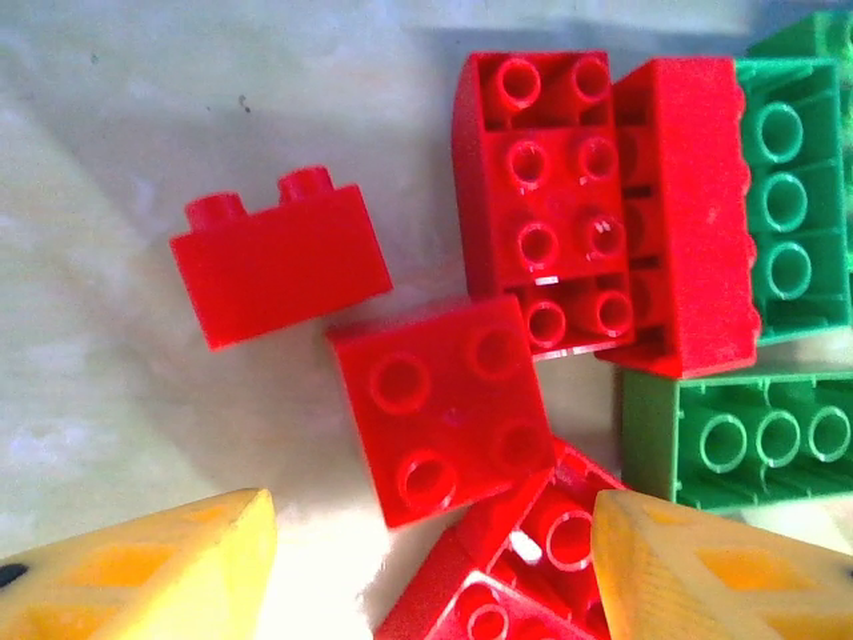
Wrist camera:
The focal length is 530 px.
Which side of centre would the small red brick at (280, 267) appear on in a copy of this photo wrongly mirrored left-to-right once, right or left?
right
Seen from in front of a backlit sign showing this photo, does the long red brick at (540, 200) appear to the right or left of the small red brick at (280, 267)?
right
